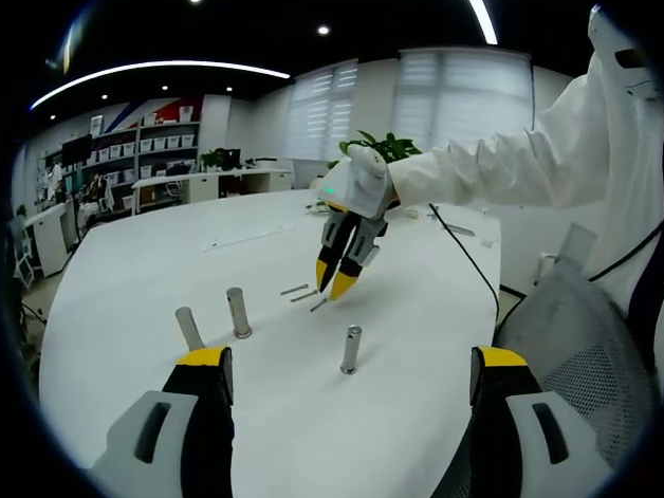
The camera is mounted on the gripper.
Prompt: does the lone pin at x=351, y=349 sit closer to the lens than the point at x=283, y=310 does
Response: Yes.

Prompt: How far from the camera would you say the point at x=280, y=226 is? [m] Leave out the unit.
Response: 0.675

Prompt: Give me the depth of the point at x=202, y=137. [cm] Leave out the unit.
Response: 427.7

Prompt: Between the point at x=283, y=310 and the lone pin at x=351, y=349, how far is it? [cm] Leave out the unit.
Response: 14.2

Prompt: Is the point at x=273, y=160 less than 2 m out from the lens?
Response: No.

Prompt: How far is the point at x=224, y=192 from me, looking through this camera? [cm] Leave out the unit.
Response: 369.9

